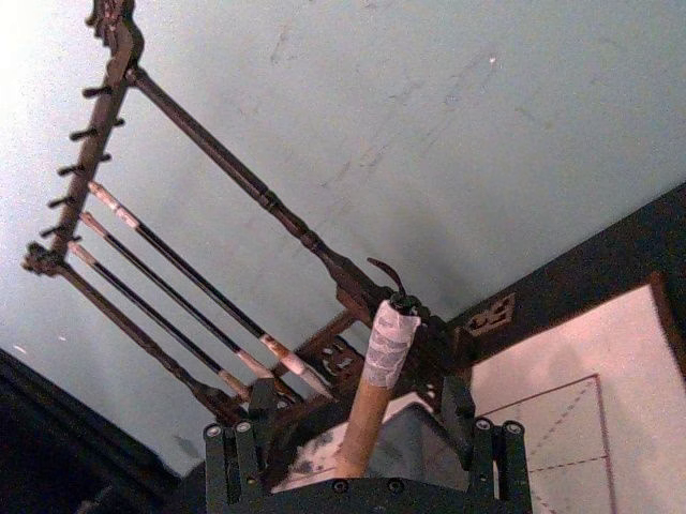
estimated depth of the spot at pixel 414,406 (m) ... 0.230
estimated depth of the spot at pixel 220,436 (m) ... 0.135
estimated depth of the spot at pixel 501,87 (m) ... 0.304
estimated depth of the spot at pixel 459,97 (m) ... 0.318
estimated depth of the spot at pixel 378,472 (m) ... 0.208
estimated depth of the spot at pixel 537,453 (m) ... 0.223
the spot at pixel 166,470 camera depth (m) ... 0.961
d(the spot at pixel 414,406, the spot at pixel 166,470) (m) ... 0.945
